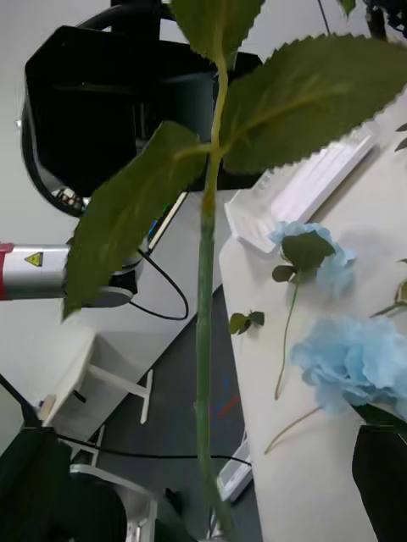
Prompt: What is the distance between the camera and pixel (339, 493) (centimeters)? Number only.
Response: 39.0

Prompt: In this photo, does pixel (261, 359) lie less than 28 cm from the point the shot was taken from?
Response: nope

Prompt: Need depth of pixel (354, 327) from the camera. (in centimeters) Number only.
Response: 37.5

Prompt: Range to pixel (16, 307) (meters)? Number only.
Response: 2.902

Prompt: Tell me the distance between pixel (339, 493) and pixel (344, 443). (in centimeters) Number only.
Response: 5.6

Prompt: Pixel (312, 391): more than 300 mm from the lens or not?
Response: yep

